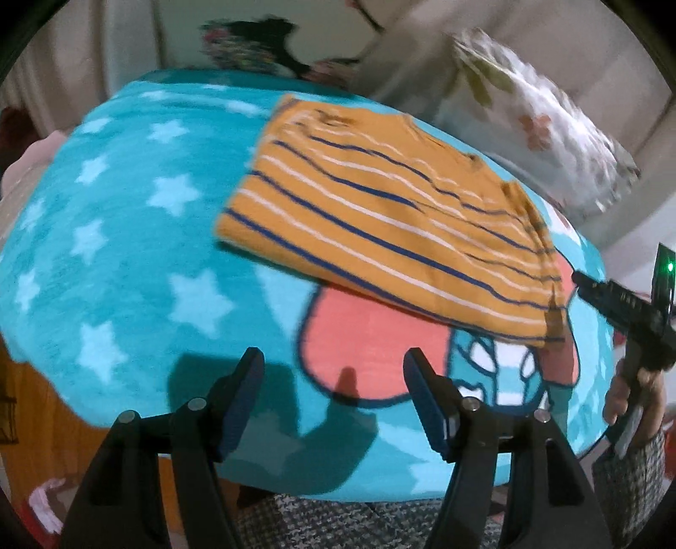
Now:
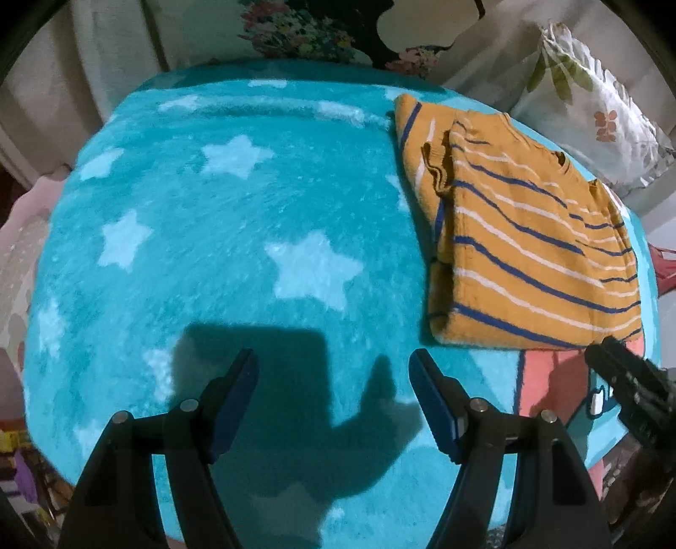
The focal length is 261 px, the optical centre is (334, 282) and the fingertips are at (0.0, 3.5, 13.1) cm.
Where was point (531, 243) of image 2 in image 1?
[343, 190]
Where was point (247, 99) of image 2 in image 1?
[191, 96]
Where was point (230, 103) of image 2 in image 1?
[180, 98]
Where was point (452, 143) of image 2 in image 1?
[296, 122]
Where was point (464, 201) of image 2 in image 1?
[271, 152]
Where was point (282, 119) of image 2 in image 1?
[207, 110]
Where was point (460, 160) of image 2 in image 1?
[291, 131]
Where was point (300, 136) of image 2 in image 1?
[210, 122]
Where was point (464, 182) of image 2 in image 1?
[278, 141]
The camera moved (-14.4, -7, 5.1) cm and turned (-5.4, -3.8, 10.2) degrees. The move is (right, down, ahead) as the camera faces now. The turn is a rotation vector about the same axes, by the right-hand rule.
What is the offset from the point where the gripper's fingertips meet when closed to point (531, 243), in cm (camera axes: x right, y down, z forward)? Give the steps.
Same point in image 1: (343, 190)
Lens distortion: too large to triangulate
Depth by eye ≈ 15.6 cm
Right of the camera ≈ 15.1 cm
Down from the camera ≈ -3.0 cm
Offset = (right, down, depth) - fingertips = (15.1, -3.0, 15.6) - (0.0, 3.5, 13.1) = (15.1, -6.5, 2.5) cm
Between the fingers? no
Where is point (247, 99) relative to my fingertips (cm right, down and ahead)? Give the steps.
Same point in image 1: (191, 96)
Lens distortion: too large to triangulate
Depth by eye ≈ 18.5 cm
Right of the camera ≈ -7.9 cm
Down from the camera ≈ -16.8 cm
Offset = (right, down, depth) - fingertips = (-7.9, -16.8, 18.5) - (0.0, 3.5, 13.1) = (-7.9, -20.3, 5.4) cm
Between the fingers? no
